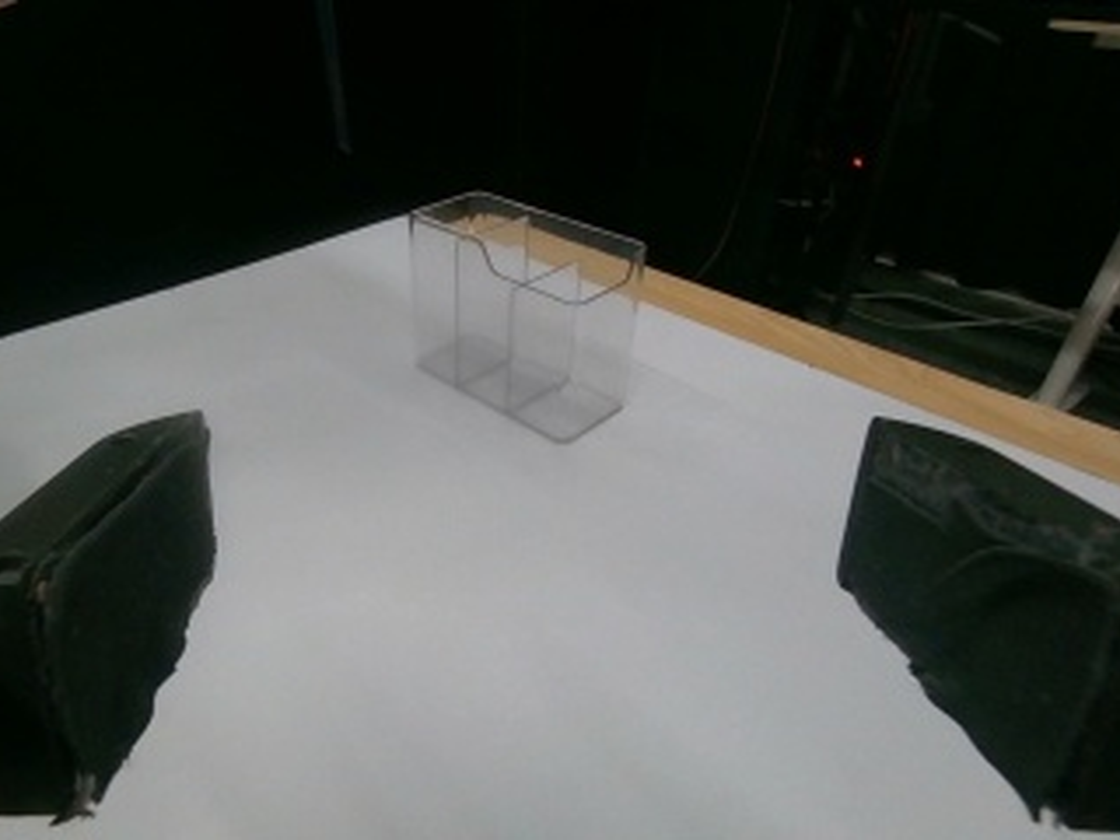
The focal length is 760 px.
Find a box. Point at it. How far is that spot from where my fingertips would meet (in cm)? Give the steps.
Where the fingertips would meet: pixel (510, 463), depth ≈ 11.2 cm
Box: pixel (519, 253), depth ≈ 45.2 cm
Ahead = object depth - fingertip depth = 45.2 - 11.2 = 34.0 cm
Right of the fingertips ≈ 3.2 cm
Down from the fingertips ≈ -10.5 cm
Total distance = √(ahead² + right² + down²) = √(34.0² + 3.2² + (-10.5)²) = 35.7 cm
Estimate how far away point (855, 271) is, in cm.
158.1
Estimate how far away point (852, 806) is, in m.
0.253
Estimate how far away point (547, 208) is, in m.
1.742
